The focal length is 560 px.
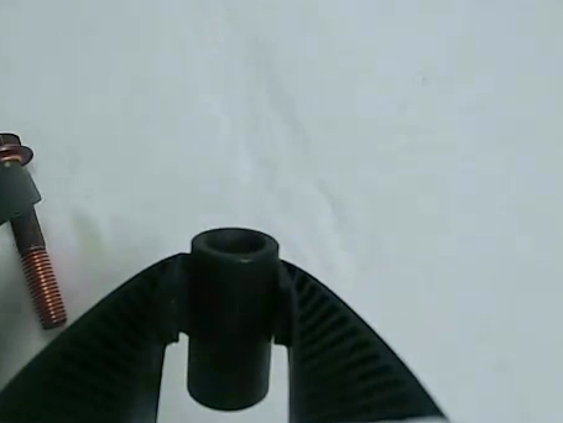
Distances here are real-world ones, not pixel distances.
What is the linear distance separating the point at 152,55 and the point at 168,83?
0.014 meters

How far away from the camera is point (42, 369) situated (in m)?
0.091

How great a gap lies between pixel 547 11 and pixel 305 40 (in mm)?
86

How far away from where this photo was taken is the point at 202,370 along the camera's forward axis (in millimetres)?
128

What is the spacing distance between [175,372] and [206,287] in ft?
0.265

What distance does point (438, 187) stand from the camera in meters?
0.197

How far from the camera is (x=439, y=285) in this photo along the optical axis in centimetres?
19.1

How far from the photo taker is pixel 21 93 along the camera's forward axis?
210 mm

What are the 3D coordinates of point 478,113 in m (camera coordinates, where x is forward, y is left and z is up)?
(0.201, -0.068, 0.034)

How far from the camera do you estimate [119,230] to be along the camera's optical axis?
19.8 centimetres

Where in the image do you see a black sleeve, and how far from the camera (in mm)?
(233,324), 122 mm

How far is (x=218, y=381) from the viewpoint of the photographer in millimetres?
127

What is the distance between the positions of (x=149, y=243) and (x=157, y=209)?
1.2cm

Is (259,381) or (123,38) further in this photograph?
(123,38)

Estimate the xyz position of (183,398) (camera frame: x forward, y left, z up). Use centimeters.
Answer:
(18.8, 3.3, -6.2)

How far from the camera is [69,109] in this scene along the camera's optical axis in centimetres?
20.8

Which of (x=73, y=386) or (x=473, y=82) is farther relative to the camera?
(x=473, y=82)

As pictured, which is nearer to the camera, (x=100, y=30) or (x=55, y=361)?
(x=55, y=361)
